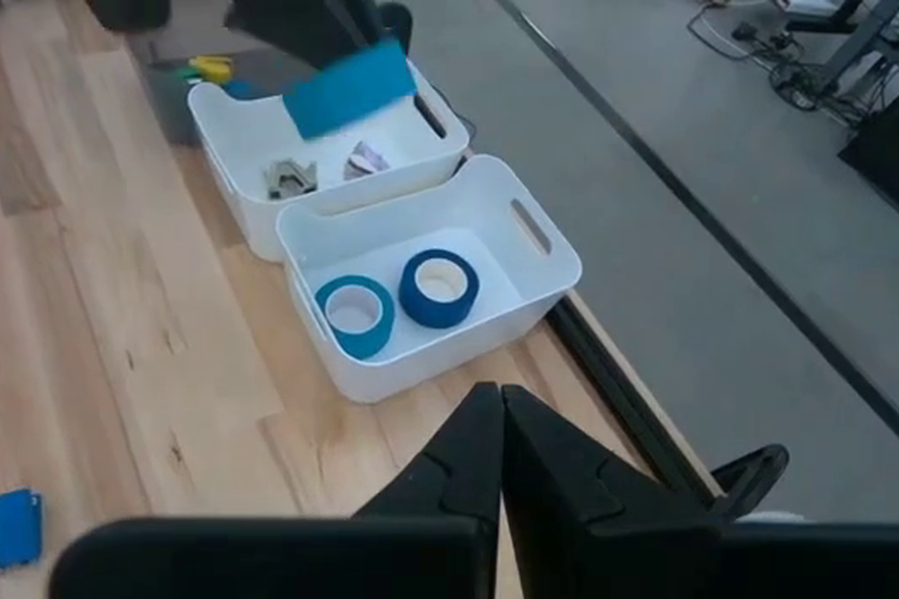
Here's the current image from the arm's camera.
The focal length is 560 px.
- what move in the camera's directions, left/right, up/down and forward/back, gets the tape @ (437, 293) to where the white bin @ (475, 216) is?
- 3.2 cm right; 6.9 cm up; 4.5 cm forward
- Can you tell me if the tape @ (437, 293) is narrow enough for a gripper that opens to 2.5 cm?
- Nope
